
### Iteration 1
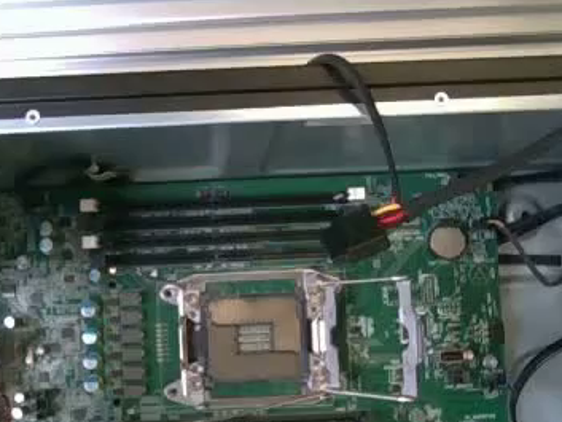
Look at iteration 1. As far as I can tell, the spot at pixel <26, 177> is 330 millimetres from the camera.

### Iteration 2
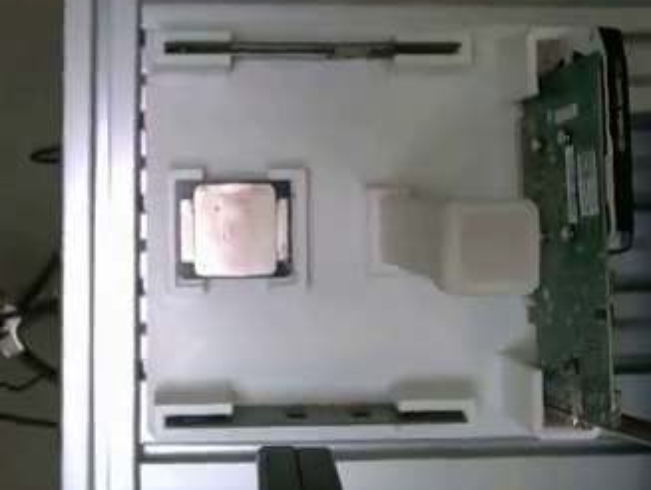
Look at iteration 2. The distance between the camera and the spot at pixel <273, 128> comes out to 366 millimetres.
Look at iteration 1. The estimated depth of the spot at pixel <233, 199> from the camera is 364 millimetres.
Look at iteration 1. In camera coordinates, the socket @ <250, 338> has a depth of 354 millimetres.
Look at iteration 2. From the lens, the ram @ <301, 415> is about 364 millimetres away.
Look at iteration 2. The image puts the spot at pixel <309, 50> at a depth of 343 millimetres.
